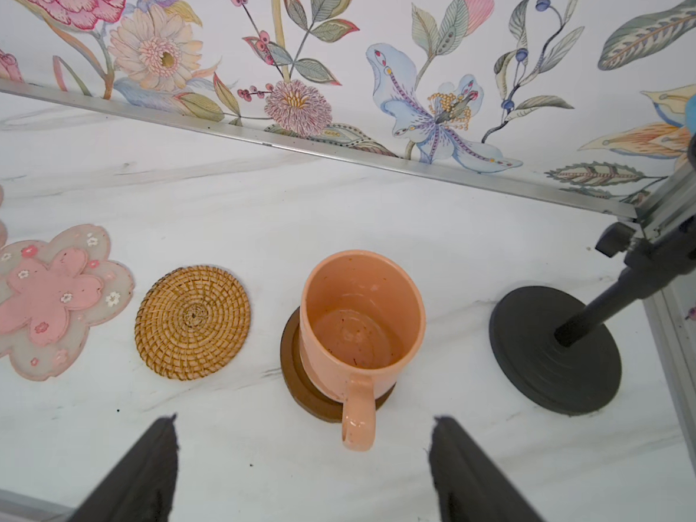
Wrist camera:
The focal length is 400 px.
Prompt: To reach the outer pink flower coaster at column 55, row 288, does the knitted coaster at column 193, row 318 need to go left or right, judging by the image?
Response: left

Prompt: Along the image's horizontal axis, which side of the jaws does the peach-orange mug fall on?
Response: right

